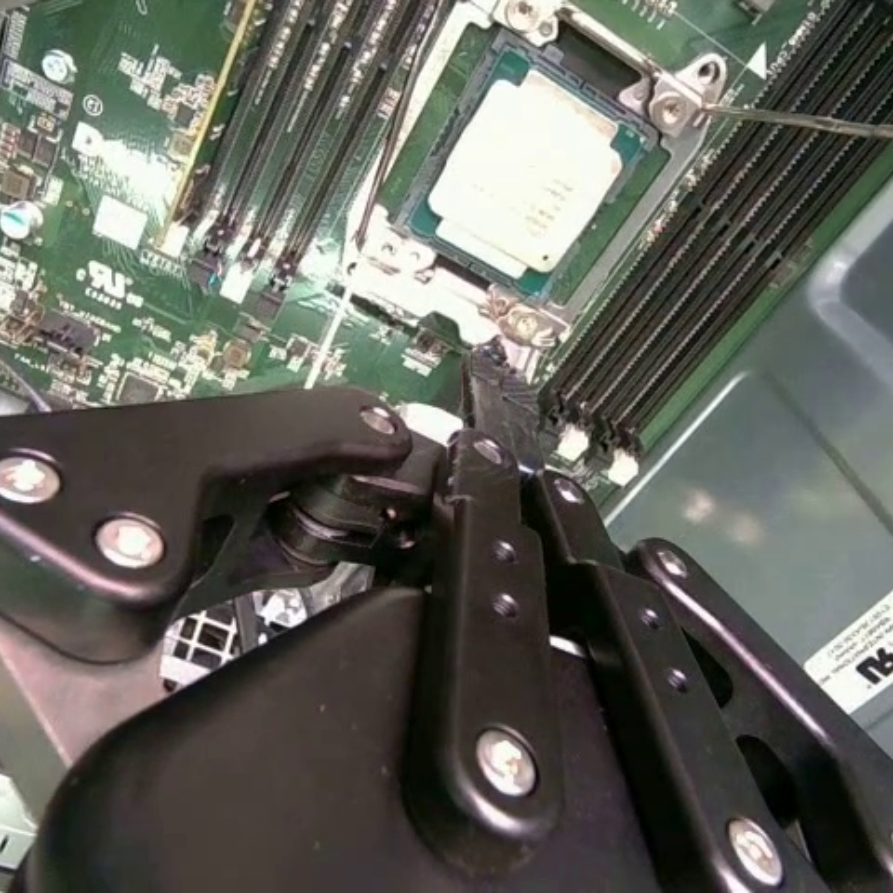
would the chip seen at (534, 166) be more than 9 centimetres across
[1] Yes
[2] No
[2] No
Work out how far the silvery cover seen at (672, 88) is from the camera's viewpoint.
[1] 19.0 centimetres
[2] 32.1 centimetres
[1] 19.0 centimetres
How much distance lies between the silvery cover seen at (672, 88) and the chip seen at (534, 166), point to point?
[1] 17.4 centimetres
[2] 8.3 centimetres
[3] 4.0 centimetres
[3] 4.0 centimetres
